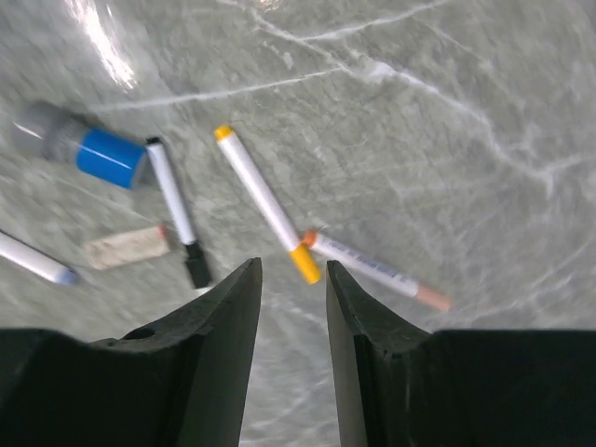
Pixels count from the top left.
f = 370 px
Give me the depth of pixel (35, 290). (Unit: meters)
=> 0.27
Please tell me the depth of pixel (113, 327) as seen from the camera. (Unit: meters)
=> 0.28
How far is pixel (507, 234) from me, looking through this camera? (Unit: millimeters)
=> 265
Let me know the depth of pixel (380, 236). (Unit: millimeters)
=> 261
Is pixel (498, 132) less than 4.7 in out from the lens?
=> no
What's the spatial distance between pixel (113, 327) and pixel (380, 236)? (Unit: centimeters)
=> 21
